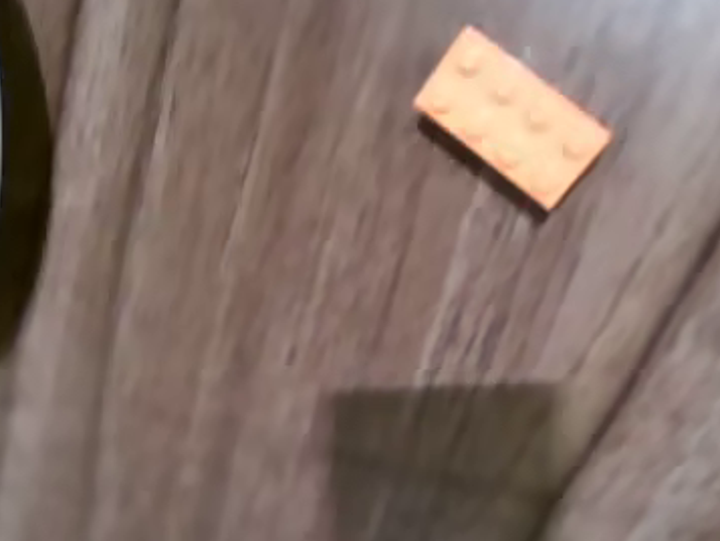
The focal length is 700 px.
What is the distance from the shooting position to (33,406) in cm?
19.5

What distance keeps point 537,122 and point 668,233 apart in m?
0.036

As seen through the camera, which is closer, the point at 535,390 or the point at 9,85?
the point at 535,390

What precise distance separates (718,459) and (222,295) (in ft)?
0.389

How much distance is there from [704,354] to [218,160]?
117 mm

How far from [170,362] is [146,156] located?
0.053 m

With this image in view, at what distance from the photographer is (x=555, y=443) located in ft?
0.515

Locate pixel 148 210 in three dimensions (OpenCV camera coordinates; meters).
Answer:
(-0.054, -0.015, 0.180)

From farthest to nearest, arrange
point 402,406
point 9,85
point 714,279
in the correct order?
point 9,85 → point 402,406 → point 714,279

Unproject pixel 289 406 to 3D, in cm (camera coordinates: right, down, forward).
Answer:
(-1.8, 3.4, 17.4)

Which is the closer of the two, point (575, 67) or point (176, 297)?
point (575, 67)

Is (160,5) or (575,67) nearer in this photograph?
(575,67)

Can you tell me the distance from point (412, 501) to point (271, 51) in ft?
0.361

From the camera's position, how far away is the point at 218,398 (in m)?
0.179

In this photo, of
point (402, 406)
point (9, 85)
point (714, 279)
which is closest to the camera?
point (714, 279)

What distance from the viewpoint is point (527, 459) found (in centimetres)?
15.9

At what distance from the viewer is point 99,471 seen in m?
0.191

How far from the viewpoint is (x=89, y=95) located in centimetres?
18.2

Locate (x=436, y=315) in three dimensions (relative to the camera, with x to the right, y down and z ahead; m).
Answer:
(0.018, 0.011, 0.163)

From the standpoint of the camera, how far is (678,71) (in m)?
0.142

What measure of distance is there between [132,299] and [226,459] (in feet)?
0.162

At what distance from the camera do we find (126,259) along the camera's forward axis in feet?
0.601

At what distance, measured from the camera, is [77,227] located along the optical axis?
7.34 inches
